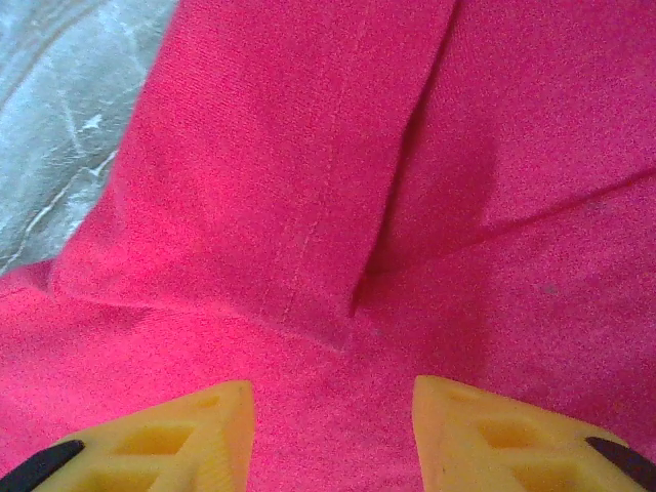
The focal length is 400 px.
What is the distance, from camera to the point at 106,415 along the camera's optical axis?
0.519 ft

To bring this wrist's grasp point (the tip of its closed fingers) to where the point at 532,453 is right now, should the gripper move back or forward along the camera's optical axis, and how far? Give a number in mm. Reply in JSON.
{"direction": "back", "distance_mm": 34}

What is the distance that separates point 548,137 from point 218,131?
7.9cm

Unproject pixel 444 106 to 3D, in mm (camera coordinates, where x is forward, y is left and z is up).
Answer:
(87, -25, 31)

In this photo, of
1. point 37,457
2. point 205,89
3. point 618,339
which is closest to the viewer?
point 37,457

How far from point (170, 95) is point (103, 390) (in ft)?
0.39

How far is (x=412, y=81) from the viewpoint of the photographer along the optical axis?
0.09 m

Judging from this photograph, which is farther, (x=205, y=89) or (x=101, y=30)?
(x=101, y=30)

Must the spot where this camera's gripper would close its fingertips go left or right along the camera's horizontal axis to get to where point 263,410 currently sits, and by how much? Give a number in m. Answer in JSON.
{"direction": "left", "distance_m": 0.021}

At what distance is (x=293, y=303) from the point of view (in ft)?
0.35

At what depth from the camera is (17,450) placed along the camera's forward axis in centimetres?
19.4

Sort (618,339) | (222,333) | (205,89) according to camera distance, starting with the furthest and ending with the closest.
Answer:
(222,333)
(205,89)
(618,339)

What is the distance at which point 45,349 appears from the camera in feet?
0.54

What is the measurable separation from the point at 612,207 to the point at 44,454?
0.11m

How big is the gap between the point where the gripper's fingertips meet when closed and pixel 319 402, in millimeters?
23

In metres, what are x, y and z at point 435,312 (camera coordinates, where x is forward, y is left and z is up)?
(0.096, -0.025, -0.016)

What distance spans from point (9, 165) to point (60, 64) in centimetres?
5.2

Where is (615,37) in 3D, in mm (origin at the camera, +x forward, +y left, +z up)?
(73, -53, 39)

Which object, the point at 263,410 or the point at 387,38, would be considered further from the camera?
the point at 263,410

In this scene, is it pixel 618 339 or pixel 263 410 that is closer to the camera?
pixel 618 339

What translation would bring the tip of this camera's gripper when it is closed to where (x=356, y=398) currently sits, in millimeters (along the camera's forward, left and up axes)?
(16, -6, -6)

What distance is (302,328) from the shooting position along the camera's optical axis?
10.7cm

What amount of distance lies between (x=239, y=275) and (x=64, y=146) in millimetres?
89

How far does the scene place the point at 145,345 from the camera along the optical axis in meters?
0.14

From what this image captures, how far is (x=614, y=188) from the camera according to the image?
0.253 feet

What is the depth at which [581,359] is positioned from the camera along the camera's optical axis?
3.31 inches
